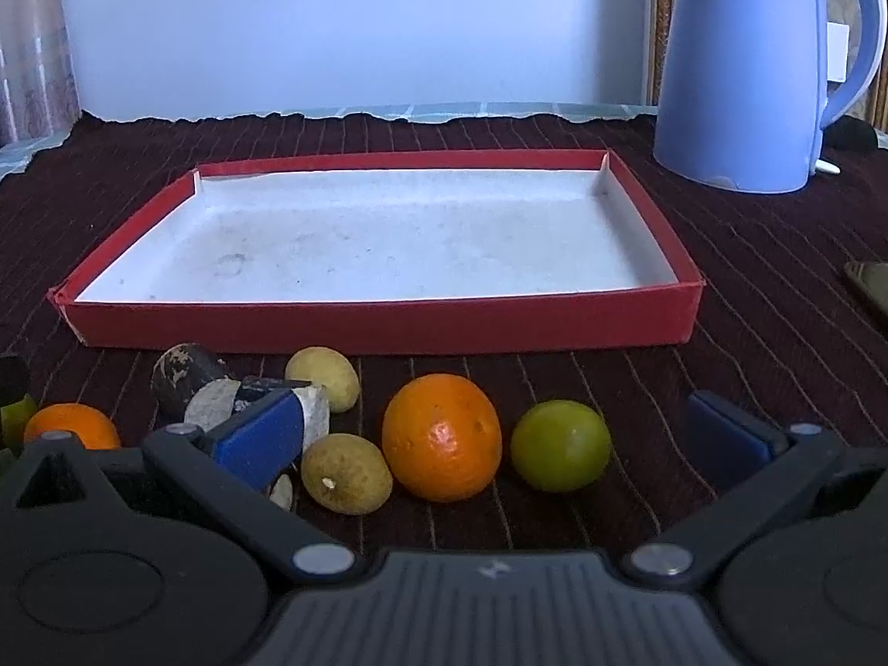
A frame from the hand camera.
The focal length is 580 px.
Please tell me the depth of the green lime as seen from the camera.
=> 7.1 inches
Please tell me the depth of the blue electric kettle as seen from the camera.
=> 16.3 inches
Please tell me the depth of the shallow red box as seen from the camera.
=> 9.6 inches
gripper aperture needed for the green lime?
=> 1.4 inches
